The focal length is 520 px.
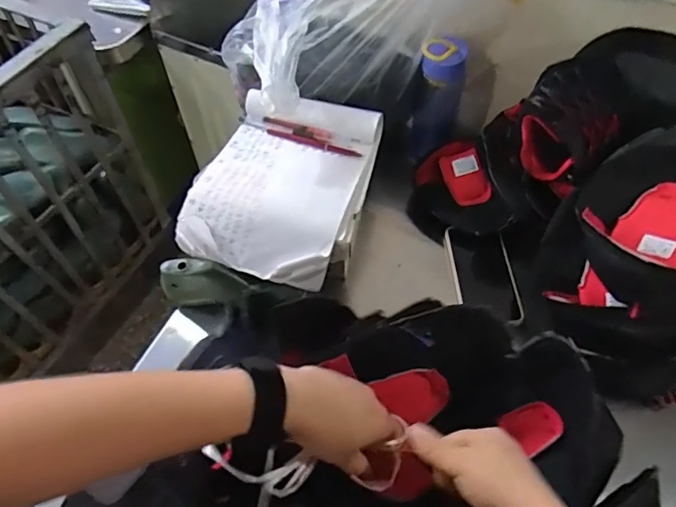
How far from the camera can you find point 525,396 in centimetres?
49.6

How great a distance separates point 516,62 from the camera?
2.350ft

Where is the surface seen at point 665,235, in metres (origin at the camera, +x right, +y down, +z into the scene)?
(0.374, -0.021, 0.580)

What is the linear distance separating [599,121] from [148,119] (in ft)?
3.57

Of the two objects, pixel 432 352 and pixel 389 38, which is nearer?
pixel 432 352

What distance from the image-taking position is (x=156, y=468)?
1.460 feet

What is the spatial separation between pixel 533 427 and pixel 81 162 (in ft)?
3.56

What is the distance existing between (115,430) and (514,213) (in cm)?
58.0

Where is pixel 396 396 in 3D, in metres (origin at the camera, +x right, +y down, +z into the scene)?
(0.052, 0.127, 0.461)

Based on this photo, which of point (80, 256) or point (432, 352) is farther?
point (80, 256)

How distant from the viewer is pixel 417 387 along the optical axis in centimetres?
46.9

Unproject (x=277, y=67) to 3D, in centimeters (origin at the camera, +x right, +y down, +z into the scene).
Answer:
(-7.6, -23.3, 65.7)

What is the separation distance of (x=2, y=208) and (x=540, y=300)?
1.00m

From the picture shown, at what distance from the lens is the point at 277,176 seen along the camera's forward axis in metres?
0.69

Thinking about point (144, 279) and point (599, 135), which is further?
point (144, 279)

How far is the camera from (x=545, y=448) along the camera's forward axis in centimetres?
44.4

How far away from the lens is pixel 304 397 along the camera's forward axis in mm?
357

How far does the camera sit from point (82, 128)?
48.85 inches

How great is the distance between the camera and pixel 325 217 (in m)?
0.66

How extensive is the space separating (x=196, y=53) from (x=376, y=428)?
100.8cm

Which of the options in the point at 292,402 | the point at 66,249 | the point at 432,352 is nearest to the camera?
the point at 292,402

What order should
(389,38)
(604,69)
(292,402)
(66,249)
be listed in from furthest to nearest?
(66,249) → (389,38) → (604,69) → (292,402)

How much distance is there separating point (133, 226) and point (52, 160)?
0.807 ft
